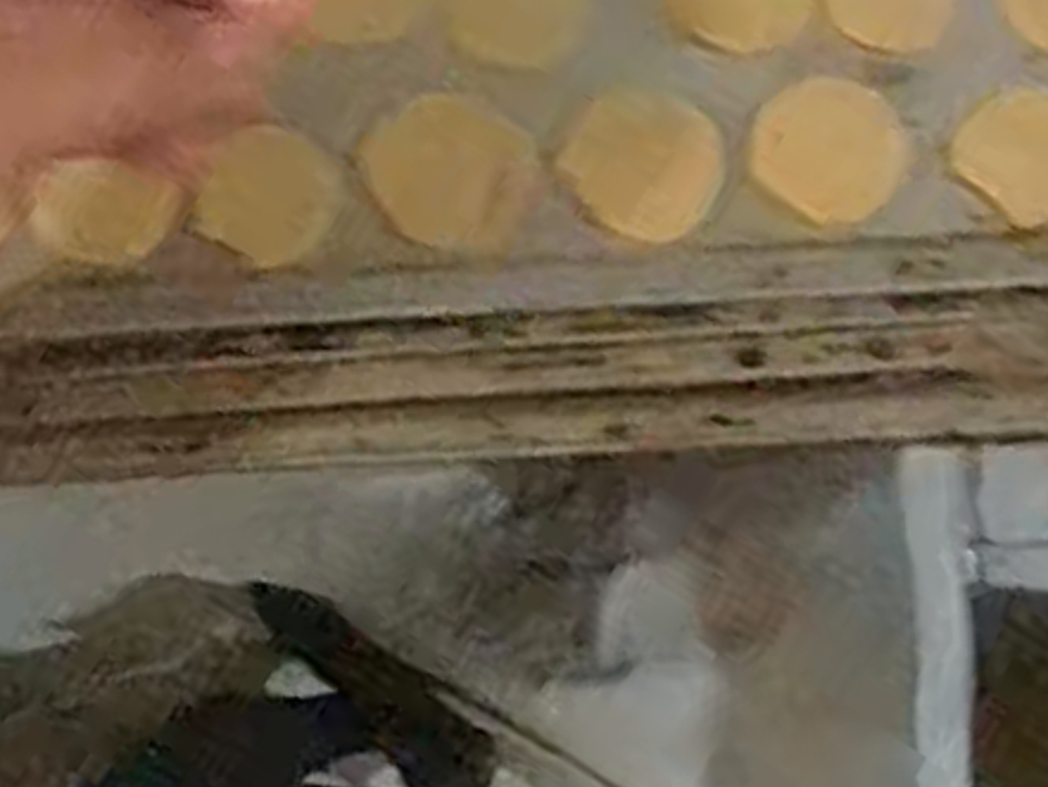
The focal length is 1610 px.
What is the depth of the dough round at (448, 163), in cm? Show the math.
Endpoints: (358, 170), (539, 170)
True size: about 4.1 cm
Apparent size = 539 - 358 = 181 px
Depth = focal length * true size / apparent size = 1610 * 4.1 / 181 = 36.5 cm
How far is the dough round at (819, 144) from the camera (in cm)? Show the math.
Endpoints: (747, 156), (910, 156)
True size: about 3.7 cm
Apparent size = 910 - 747 = 163 px
Depth = focal length * true size / apparent size = 1610 * 3.7 / 163 = 36.5 cm
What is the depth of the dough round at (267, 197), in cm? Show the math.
Endpoints: (211, 161), (333, 231)
True size: about 3.1 cm
Apparent size = sqrt((333 - 211)^2 + (231 - 161)^2) = 141 px
Depth = focal length * true size / apparent size = 1610 * 3.1 / 141 = 35.4 cm
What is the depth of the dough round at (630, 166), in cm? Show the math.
Endpoints: (555, 166), (726, 166)
True size: about 3.8 cm
Apparent size = 726 - 555 = 171 px
Depth = focal length * true size / apparent size = 1610 * 3.8 / 171 = 35.8 cm
